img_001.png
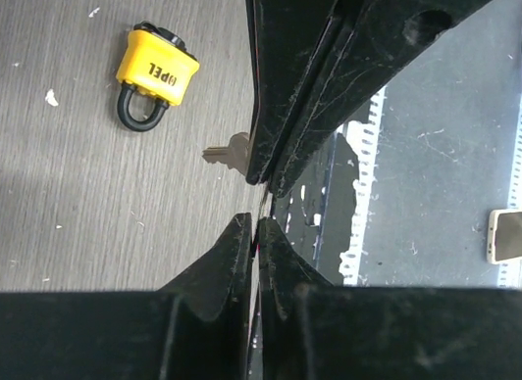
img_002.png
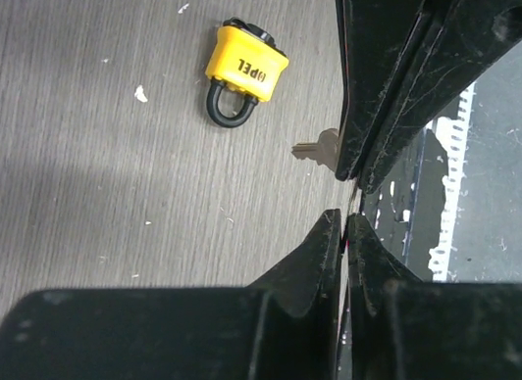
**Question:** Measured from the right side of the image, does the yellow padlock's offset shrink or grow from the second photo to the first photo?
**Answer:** grow

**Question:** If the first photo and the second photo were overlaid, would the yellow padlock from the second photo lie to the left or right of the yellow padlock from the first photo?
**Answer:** right

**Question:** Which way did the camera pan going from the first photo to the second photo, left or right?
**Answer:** left

